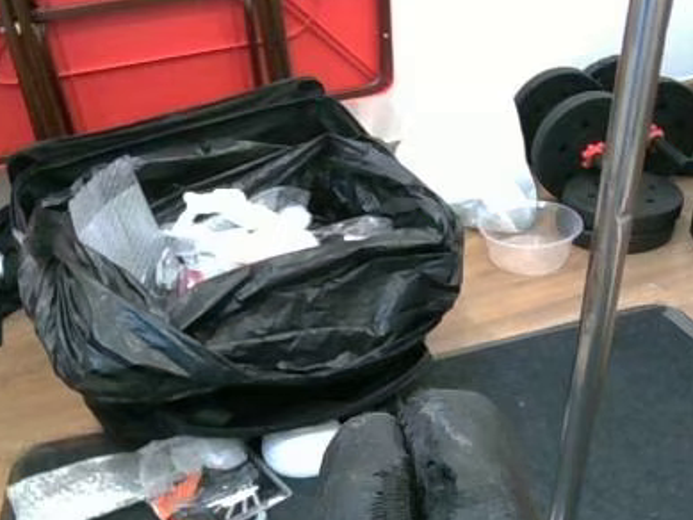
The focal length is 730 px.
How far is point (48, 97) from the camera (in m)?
1.149
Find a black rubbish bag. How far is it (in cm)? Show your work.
Location: (296, 339)
Edge pixels: (35, 320), (453, 214)
Size in pixels = √((453 − 35)² + (320 − 214)²) = 431 px
Real size ≈ 49.2 cm
Distance from the camera = focal length × real size ÷ size in pixels = 730 × 49.2 ÷ 431 = 83.3 cm
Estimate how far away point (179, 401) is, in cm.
79.4
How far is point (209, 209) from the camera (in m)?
0.956
